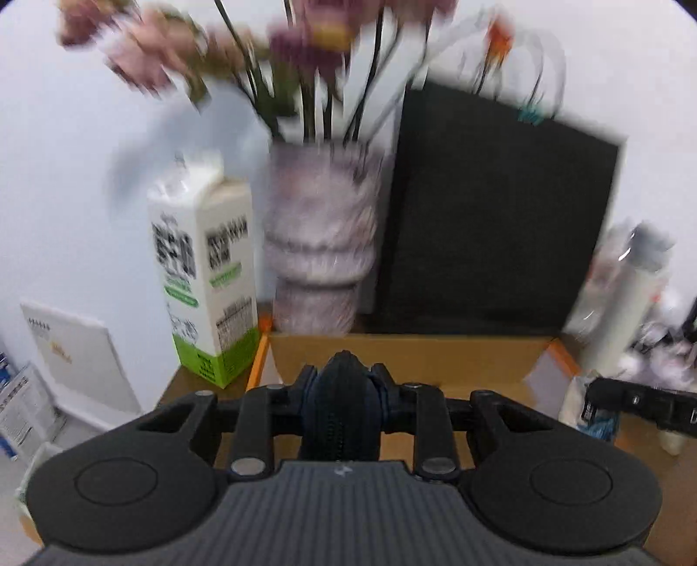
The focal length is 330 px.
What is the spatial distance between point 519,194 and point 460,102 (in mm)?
113

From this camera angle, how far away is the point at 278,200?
31.0 cm

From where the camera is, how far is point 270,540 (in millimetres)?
39

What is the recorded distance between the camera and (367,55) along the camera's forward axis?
0.32 m

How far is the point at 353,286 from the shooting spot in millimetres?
389

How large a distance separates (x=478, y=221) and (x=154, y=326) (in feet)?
1.94

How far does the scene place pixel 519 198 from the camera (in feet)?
0.98

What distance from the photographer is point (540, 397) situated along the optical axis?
319 millimetres

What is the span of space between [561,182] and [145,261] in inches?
24.55

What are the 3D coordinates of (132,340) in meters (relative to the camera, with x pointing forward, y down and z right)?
(0.594, 0.109, -0.461)

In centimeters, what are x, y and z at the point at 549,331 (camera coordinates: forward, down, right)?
(36.1, 5.4, 26.7)

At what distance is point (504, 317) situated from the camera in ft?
1.19

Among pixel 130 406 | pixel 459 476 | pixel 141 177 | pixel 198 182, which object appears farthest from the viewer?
pixel 130 406

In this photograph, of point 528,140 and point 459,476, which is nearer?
point 459,476

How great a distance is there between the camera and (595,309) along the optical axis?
44.6 centimetres

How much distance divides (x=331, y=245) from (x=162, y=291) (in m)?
0.17

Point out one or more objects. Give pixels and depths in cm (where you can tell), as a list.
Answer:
- dark navy zippered pouch (340, 422)
- milk carton (204, 279): 25.4 cm
- open cardboard box (436, 356): 32.3 cm
- pinkish vase (319, 243): 31.6 cm
- black paper bag (497, 218): 31.1 cm

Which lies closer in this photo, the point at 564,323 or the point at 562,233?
the point at 562,233
